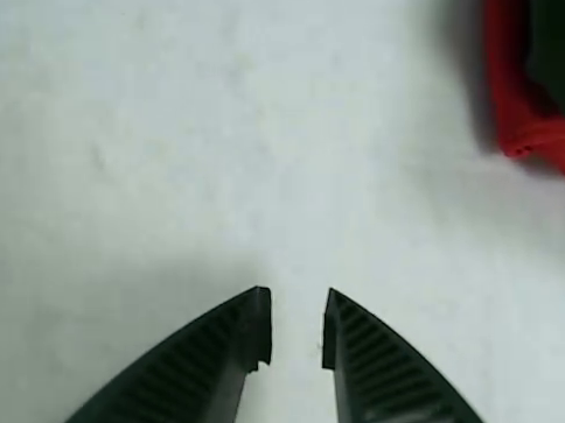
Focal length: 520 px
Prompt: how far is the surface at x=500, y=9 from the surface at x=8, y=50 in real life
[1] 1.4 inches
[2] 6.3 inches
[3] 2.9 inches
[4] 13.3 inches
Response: [2] 6.3 inches

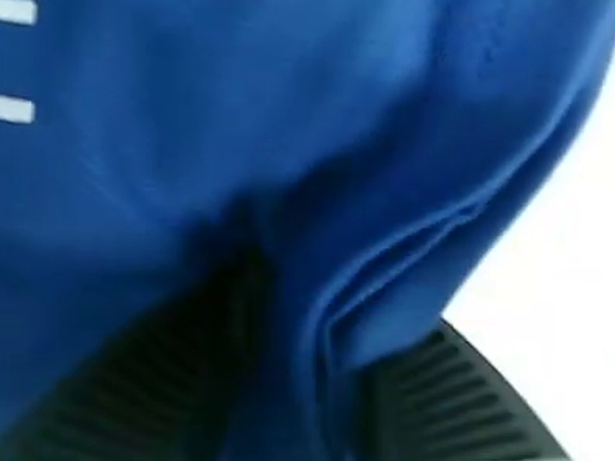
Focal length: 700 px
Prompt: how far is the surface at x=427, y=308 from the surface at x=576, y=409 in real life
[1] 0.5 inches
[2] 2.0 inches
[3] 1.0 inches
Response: [2] 2.0 inches

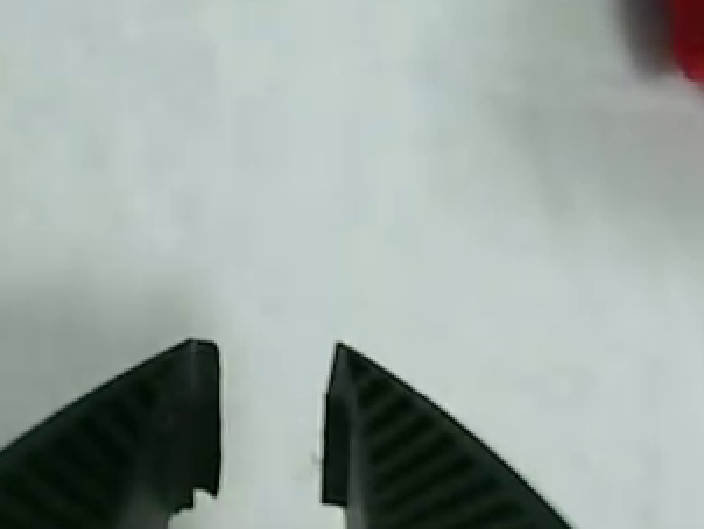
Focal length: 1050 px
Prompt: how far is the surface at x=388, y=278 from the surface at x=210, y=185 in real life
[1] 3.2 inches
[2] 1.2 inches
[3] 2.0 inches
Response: [2] 1.2 inches

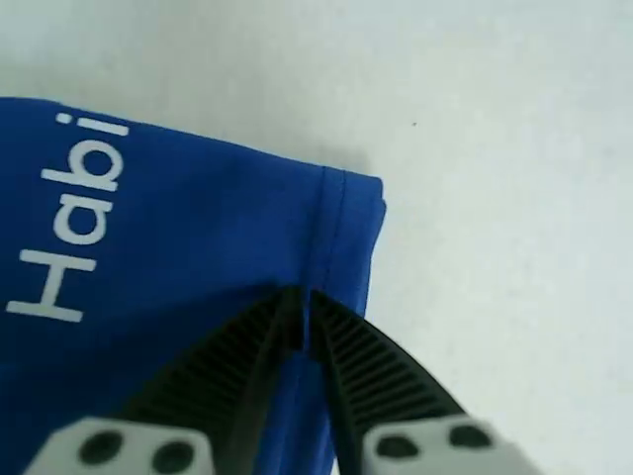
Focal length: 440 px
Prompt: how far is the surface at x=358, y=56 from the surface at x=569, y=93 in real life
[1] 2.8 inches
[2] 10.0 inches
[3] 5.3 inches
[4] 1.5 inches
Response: [1] 2.8 inches

